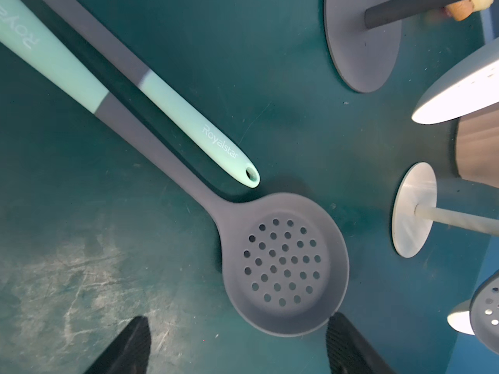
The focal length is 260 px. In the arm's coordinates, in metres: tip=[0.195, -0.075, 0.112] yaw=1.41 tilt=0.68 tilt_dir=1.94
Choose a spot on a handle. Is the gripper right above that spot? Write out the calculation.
Handle: pixel (460, 219)
Where the gripper would land: (152, 232)
Offset right in the image ≈ 0.390 m
Offset up in the image ≈ -0.046 m (measured parallel to the ground, though from here the point appears above the landing spot)
Image right, in the arm's axes = (cos(yaw), sin(yaw)) = (cos(1.41), sin(1.41)) = (0.160, 0.987)
Image up, in the arm's axes = (-sin(yaw), cos(yaw)) = (-0.987, 0.160)
Move = offset right · image right + offset up · image up = 0.390 · (0.160, 0.987) + (-0.046) · (-0.987, 0.160) = (0.108, 0.378) m
Goal = tip + move = (0.195, -0.075) + (0.108, 0.378) = (0.303, 0.303) m
Length of the move = √(0.108² + 0.378²) = 0.393 m
Lined up (within 0.02 m)? 0.393 ≥ 0.02, so no
